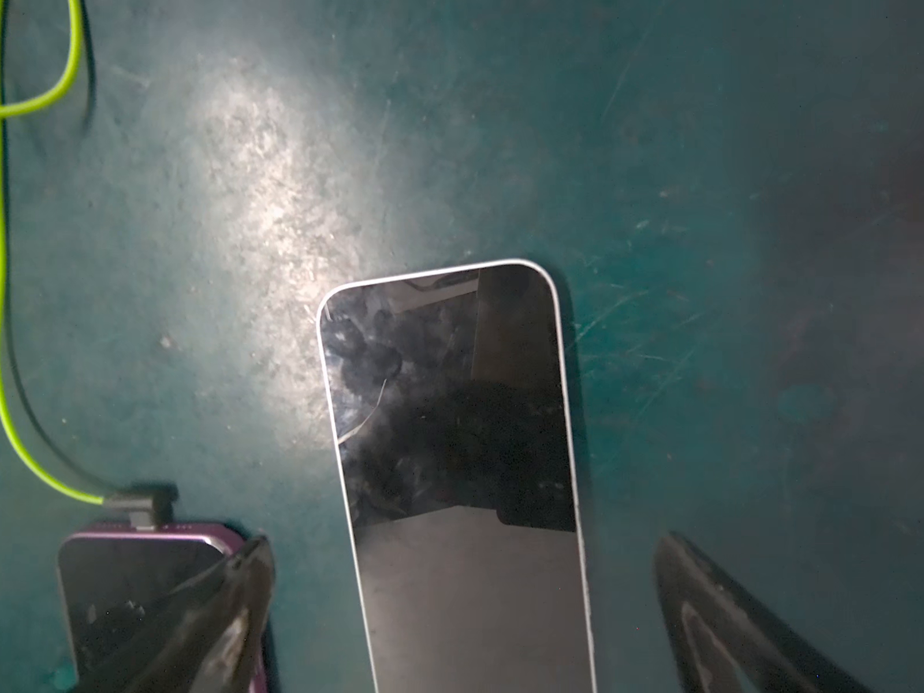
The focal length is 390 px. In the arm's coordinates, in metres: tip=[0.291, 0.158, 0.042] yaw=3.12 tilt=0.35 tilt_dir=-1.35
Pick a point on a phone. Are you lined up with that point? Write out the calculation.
Phone: at (443, 347)
Spot straight below the gripper: (466, 488)
Error right in the image ~ -0.008 m
Error up in the image ~ 0.044 m
Image right, in the arm's axes = (cos(yaw), sin(yaw)) = (cos(3.12), sin(3.12)) = (-1.000, 0.022)
Image up, in the arm's axes = (-sin(yaw), cos(yaw)) = (-0.022, -1.000)
Move = error right * image right + error up * image up = -0.008 * (-1.000, 0.022) + 0.044 * (-0.022, -1.000) = (0.007, -0.044) m
Goal = tip + move = (0.291, 0.158) + (0.007, -0.044) = (0.298, 0.114) m
Distance to move = sqrt(0.007**2 + (-0.044)**2) = 0.045 m
Lined up (within 0.02 m)? 0.045 >= 0.02, so no
